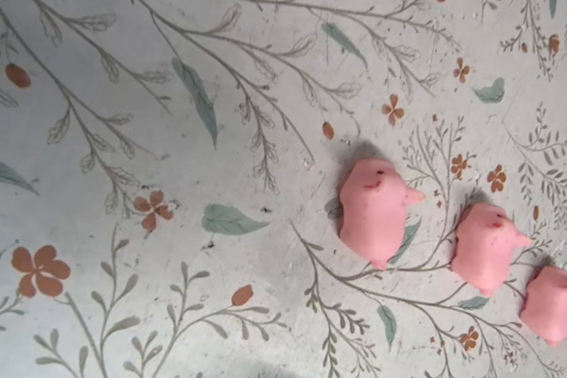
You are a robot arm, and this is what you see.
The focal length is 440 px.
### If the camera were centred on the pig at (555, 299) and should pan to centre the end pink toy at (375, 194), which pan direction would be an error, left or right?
right

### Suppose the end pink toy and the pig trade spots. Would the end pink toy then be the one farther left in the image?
no

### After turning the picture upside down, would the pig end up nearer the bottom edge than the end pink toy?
no

